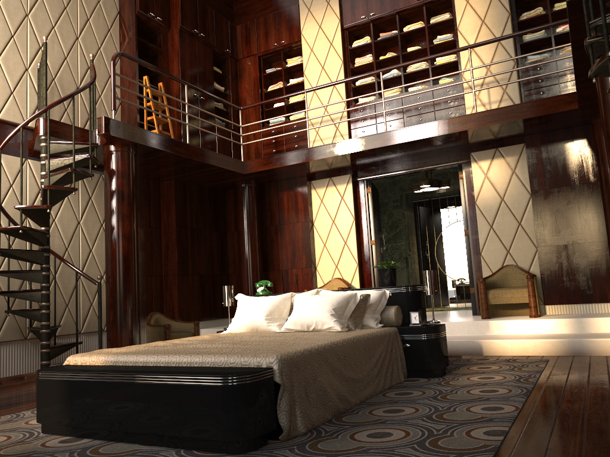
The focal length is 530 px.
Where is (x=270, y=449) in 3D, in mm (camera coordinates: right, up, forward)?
(-146, -924, 2206)

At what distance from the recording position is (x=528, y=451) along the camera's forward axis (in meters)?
1.99

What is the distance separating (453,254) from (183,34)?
4.95 metres

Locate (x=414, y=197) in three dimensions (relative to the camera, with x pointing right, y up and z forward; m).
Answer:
(1.73, 0.49, 8.36)

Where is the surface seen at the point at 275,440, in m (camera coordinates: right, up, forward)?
(-0.13, -0.94, 2.34)

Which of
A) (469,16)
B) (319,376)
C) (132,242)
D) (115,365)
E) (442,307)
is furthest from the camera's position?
(442,307)

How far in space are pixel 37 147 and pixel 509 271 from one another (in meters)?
4.96

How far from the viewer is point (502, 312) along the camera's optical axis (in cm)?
567

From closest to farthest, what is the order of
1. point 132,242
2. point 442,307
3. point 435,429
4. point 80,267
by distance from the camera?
point 435,429, point 132,242, point 80,267, point 442,307

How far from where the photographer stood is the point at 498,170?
5926 millimetres

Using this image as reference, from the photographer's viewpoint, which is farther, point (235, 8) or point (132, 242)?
point (235, 8)

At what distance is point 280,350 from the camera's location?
101 inches

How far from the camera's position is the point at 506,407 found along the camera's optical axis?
8.80 feet

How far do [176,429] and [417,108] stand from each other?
521 centimetres

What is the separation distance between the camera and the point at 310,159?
20.5ft

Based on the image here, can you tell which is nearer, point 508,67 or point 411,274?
point 508,67

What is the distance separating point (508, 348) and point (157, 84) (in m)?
5.23

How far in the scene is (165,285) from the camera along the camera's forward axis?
6653mm

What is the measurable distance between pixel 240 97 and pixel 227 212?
1.72m

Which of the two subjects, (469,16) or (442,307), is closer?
(469,16)

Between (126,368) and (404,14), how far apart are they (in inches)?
230

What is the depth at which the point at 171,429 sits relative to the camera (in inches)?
90.4

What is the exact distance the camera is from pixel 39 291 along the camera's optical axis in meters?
4.62
